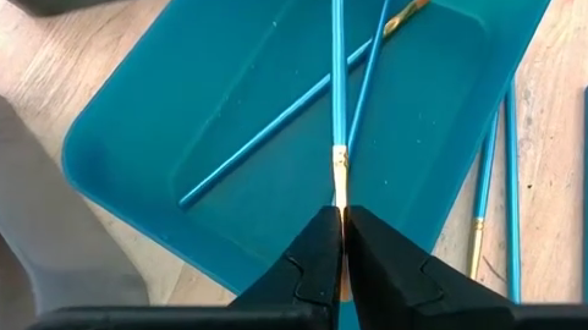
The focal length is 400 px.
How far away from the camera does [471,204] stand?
0.599 feet

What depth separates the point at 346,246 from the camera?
9.6cm

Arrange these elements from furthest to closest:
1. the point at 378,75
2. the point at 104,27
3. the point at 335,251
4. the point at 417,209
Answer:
1. the point at 104,27
2. the point at 378,75
3. the point at 417,209
4. the point at 335,251

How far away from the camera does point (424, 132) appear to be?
7.62 inches

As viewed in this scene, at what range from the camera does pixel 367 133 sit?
198 millimetres

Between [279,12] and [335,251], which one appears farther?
[279,12]

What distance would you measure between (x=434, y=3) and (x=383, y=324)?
0.193 meters

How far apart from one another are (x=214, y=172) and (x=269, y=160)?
0.092ft

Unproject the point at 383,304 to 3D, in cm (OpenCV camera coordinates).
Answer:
(1.6, 2.5, 7.3)

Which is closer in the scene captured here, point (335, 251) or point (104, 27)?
point (335, 251)

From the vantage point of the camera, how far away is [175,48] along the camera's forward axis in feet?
0.543

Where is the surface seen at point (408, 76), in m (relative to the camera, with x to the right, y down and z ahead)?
(0.060, -0.046, 0.203)

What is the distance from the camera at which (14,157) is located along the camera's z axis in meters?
0.181

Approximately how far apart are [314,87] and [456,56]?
0.076 meters

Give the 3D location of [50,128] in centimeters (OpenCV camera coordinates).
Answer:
(-13.4, -2.0, 22.0)

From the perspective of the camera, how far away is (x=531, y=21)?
14.6 cm

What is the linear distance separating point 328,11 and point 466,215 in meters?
0.131

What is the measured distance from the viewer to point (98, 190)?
5.64 inches

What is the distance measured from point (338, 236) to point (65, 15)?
0.242 meters

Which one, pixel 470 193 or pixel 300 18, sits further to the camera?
pixel 300 18

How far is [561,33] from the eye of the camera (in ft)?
0.660

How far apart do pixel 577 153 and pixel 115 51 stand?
0.251 meters

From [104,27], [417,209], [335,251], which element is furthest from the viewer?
[104,27]
